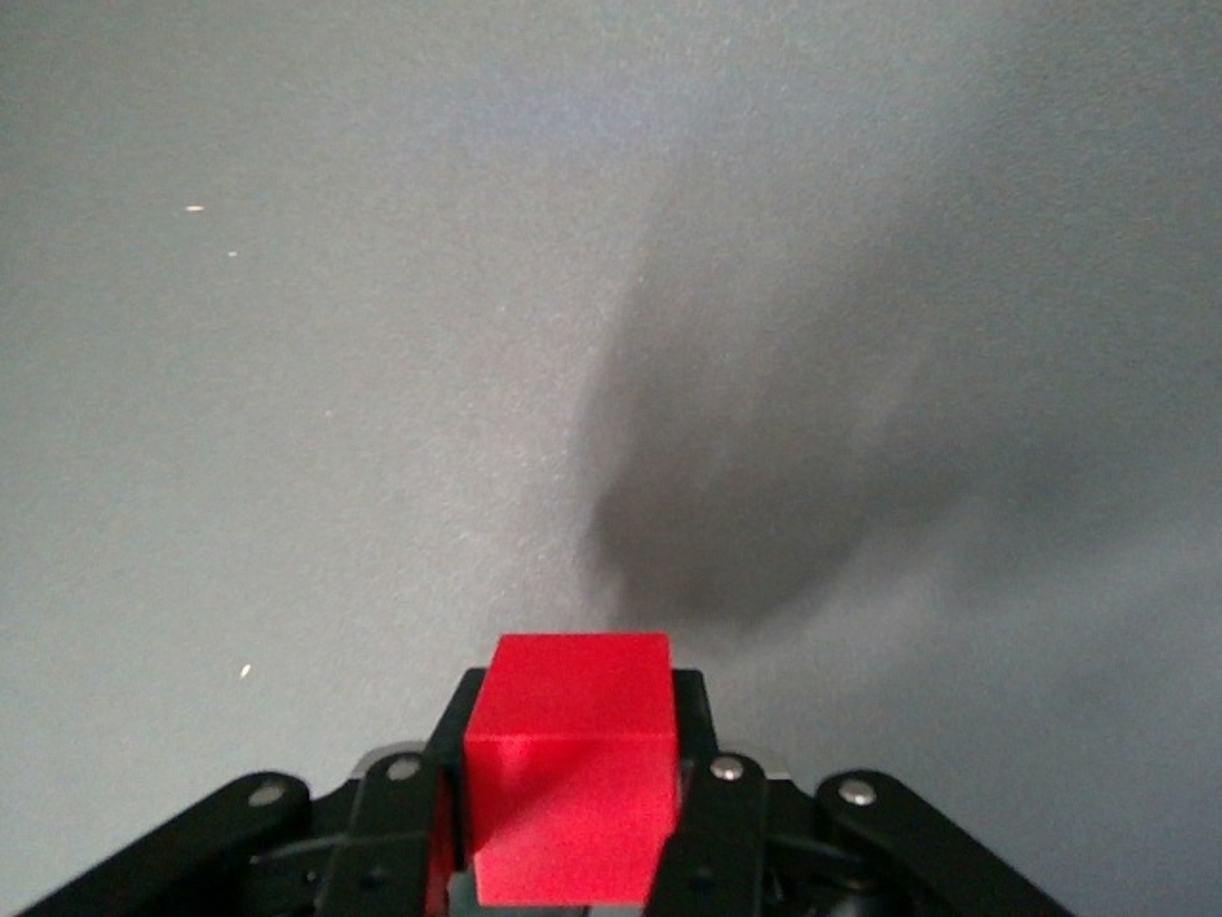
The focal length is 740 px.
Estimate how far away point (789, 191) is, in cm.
14.8
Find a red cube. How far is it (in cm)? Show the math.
Location: (569, 746)
Endpoints: (466, 769), (676, 769)
Span in the image = 676 - 466 = 210 px
Actual span ≈ 3.5 cm
Depth = focal length × actual span / span in the image = 740 × 3.5 / 210 = 12.3 cm
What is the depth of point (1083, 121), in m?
0.134
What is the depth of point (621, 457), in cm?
17.2
